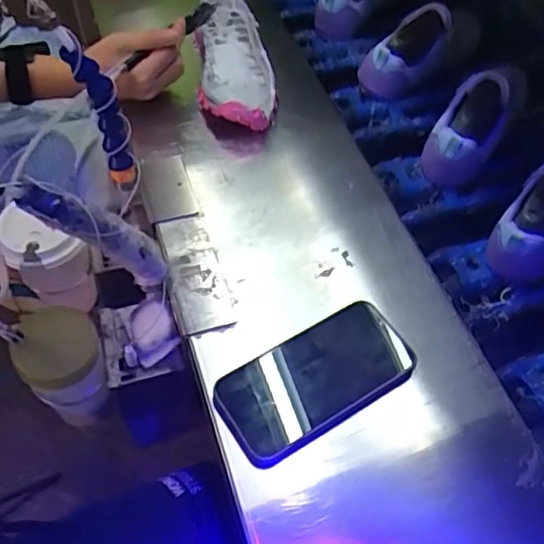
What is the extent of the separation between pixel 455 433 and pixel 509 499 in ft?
0.203

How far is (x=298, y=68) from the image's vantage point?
76.7cm

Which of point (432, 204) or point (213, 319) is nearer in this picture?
point (213, 319)

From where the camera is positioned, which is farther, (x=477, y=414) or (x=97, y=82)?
(x=97, y=82)

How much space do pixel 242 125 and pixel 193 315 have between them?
246 millimetres

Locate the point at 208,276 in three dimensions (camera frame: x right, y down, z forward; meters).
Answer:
(-0.059, 0.004, 0.572)

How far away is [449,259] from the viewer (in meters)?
0.648

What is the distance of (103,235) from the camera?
491mm

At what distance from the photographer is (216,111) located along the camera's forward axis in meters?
0.670

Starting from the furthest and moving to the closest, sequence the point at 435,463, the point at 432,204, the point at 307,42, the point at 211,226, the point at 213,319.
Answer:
1. the point at 307,42
2. the point at 432,204
3. the point at 211,226
4. the point at 213,319
5. the point at 435,463

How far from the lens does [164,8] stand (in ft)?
3.670

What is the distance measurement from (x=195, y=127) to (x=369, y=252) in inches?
9.69

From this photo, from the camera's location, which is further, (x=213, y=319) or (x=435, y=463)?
(x=213, y=319)

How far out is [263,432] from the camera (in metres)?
0.476

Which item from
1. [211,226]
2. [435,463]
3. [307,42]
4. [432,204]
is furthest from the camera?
[307,42]

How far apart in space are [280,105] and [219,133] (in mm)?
91

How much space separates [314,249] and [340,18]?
1.405 ft

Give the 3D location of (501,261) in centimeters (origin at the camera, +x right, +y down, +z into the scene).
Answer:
(22.7, -1.0, 59.5)

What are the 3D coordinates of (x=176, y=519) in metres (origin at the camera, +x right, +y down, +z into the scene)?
(-0.092, 0.238, 0.591)

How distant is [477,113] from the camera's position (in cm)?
65.3

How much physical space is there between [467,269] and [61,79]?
495mm

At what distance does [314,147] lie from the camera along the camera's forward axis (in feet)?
2.229

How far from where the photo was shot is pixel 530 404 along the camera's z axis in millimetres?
551
